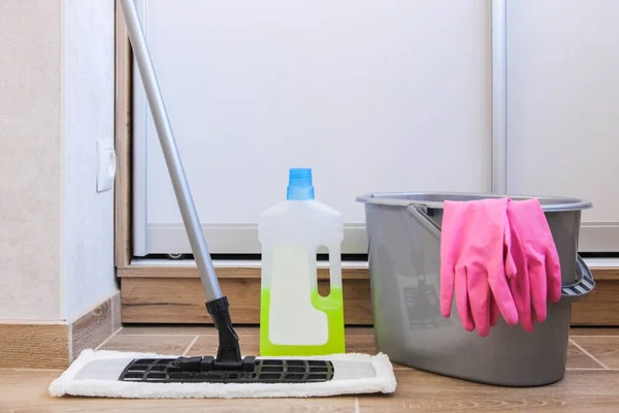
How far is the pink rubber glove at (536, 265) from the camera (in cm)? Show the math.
Edges: (528, 199), (532, 329)
Physical span ~ 16.7 cm
Span in the image = sqrt((532 - 528)**2 + (329 - 199)**2) = 130 px
Focal length ~ 710 px
Distance = focal length * physical span / span in the image = 710 * 16.7 / 130 = 91.2 cm
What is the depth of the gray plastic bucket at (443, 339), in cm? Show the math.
Edges: (370, 285), (594, 285)
Physical span ~ 32.6 cm
Span in the image = 594 - 370 = 224 px
Distance = focal length * physical span / span in the image = 710 * 32.6 / 224 = 103.3 cm
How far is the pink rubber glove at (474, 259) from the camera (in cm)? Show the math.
Edges: (477, 200), (482, 336)
Physical span ~ 17.4 cm
Span in the image = sqrt((482 - 477)**2 + (336 - 200)**2) = 136 px
Distance = focal length * physical span / span in the image = 710 * 17.4 / 136 = 90.8 cm
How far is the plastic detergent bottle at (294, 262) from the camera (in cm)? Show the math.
Edges: (299, 168), (302, 356)
Physical span ~ 31.3 cm
Span in the image = sqrt((302 - 299)**2 + (356 - 168)**2) = 188 px
Distance = focal length * physical span / span in the image = 710 * 31.3 / 188 = 118.2 cm
